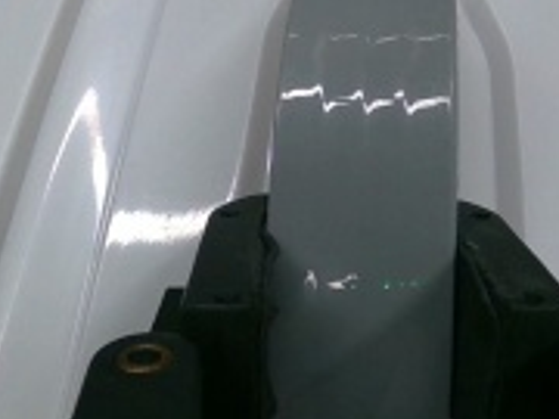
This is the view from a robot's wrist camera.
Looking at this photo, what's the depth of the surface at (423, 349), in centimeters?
9.1 cm.
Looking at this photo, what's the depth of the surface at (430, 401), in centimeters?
9.0 cm.
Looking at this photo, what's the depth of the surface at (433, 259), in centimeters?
9.1 cm.
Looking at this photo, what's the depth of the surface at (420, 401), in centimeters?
9.1 cm.
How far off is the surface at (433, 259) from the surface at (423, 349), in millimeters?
12 mm.
